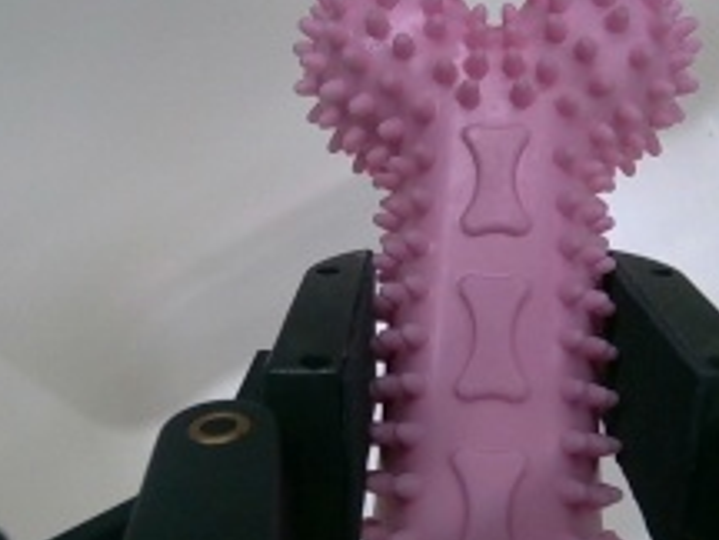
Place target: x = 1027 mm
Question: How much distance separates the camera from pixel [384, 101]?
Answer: 95 mm

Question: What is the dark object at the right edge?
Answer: A black gripper finger

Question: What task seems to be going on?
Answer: A gripper is grasping or holding a pink spiky chew toy.

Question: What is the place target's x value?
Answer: 1027 mm

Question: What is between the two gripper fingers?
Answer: A pink spiky bone-shaped toy

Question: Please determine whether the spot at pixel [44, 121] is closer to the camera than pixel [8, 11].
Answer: No

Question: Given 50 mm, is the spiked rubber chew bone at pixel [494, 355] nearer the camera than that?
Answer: No

